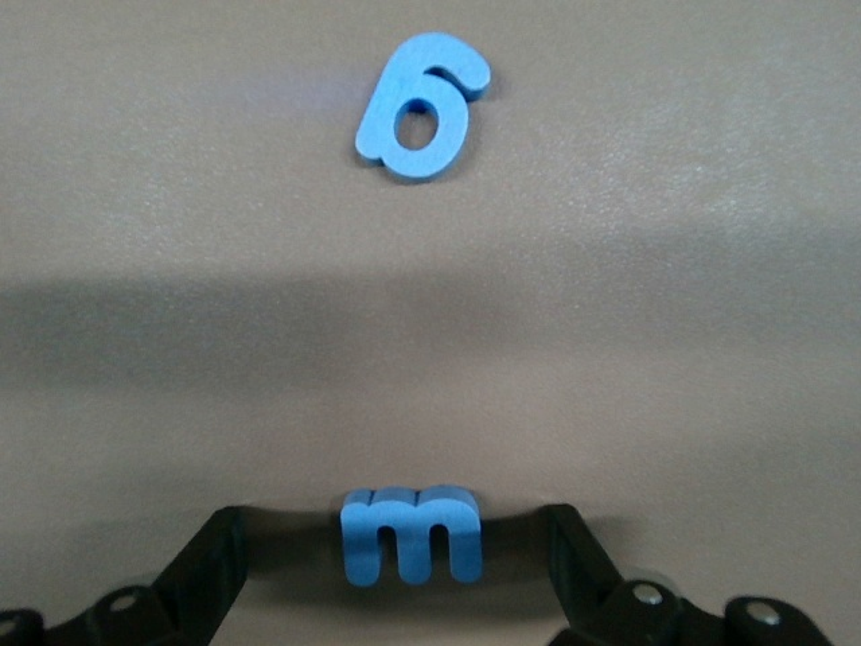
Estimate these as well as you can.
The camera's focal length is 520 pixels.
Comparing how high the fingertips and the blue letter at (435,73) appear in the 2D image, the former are lower.
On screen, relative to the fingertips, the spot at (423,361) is higher.
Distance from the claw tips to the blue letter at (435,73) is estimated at 127 mm.
